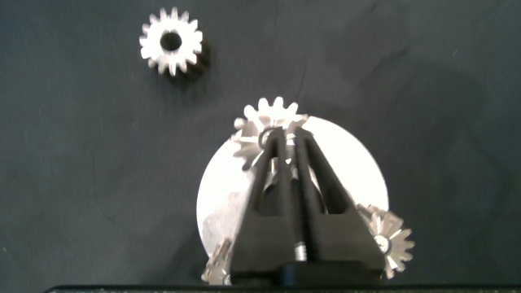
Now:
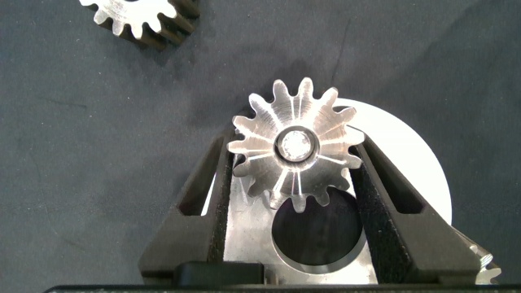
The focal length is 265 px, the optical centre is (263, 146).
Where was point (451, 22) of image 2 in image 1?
[373, 67]
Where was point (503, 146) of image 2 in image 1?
[419, 149]
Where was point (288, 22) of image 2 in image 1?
[267, 66]
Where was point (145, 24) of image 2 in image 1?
[177, 67]
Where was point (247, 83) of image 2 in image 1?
[240, 105]
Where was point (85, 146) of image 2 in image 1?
[127, 146]
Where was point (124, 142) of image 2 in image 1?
[155, 144]
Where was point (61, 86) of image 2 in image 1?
[117, 106]
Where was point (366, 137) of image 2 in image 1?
[309, 134]
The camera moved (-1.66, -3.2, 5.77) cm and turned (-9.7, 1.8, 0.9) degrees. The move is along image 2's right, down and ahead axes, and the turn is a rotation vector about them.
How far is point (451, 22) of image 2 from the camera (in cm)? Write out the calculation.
In image 1: (373, 67)
Lens distortion: small
Without the rotation = (373, 67) rotated by (9.7, -1.8, -0.9) degrees = (369, 15)
Shift in x = 369 - 451 = -82 px
Pixels from centre = 369 - 263 = 106 px
Depth = (focal length × move right - pixels from centre × move ahead) / shift = (265 × (-1.66) - 106 × 5.77) / (-82) = (-439.9 - 611.62) / (-82) = -1051.52 / (-82) = 12.8 cm
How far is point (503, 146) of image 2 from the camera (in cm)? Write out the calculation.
In image 1: (419, 149)
Lens distortion: small
Without the rotation = (419, 149) rotated by (9.7, -1.8, -0.9) degrees = (410, 102)
Shift in x = 410 - 503 = -93 px
Pixels from centre = 410 - 263 = 147 px
Depth = (focal length × move right - pixels from centre × move ahead) / shift = (265 × (-1.66) - 147 × 5.77) / (-93) = (-439.9 - 848.19) / (-93) = -1288.09 / (-93) = 13.9 cm
